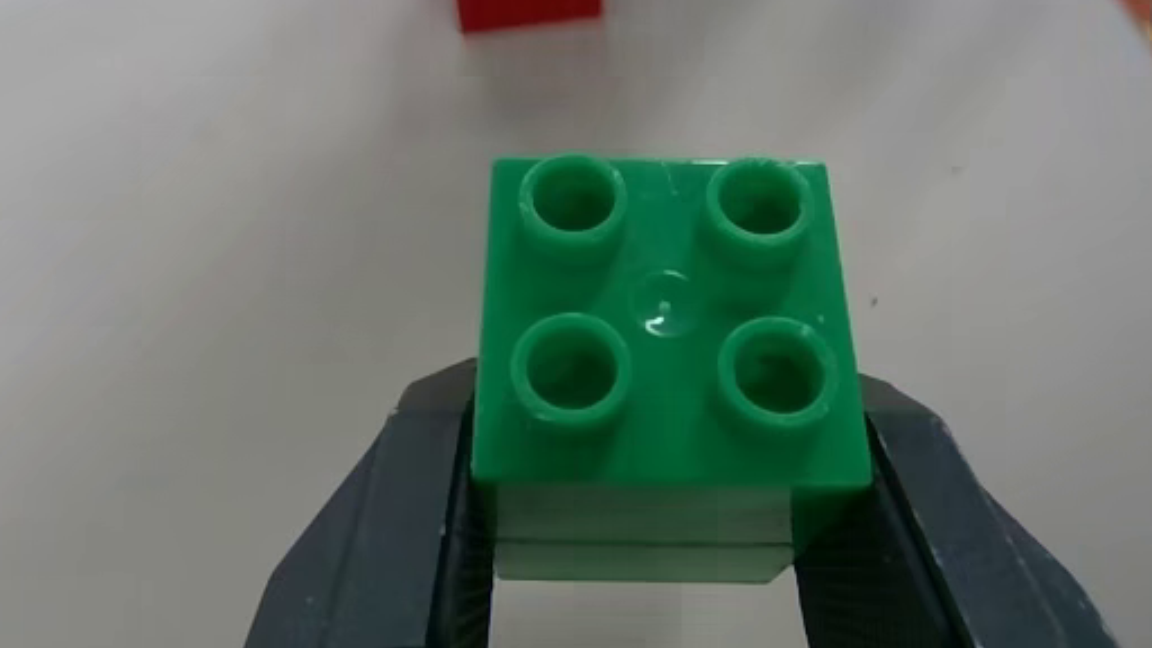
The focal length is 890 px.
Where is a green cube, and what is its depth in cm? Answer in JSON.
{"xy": [671, 412], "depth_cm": 7.2}
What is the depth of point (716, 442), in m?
0.071
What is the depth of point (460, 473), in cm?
7.2
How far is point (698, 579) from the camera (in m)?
0.090
